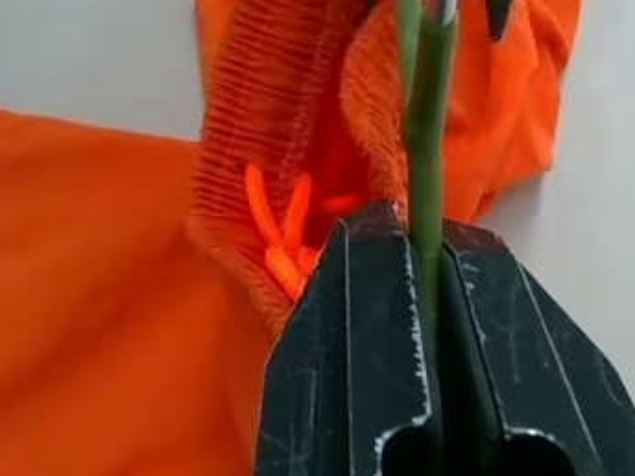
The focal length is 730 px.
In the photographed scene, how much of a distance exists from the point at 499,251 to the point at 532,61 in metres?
0.220

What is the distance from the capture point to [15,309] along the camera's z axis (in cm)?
26.0

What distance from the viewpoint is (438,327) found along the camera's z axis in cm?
7.2

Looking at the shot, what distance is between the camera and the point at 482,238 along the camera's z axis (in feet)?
0.252

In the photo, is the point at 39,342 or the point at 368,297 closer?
the point at 368,297

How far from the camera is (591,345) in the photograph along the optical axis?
0.216 feet

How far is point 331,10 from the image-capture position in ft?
0.490

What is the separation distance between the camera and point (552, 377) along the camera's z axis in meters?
0.062

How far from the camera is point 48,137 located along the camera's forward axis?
27.9 centimetres

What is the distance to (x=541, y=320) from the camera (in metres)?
0.067

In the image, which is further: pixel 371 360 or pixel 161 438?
pixel 161 438

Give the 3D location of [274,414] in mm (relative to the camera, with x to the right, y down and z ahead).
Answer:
(-4, 15, 63)

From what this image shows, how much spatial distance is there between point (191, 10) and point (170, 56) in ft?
0.086

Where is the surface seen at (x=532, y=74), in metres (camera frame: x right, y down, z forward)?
(0.088, -0.066, 0.289)

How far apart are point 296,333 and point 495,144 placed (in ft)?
0.657

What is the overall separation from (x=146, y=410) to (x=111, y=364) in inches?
0.84

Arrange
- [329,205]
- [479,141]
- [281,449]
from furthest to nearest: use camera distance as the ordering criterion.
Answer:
[479,141], [329,205], [281,449]

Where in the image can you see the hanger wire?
(425, 141)
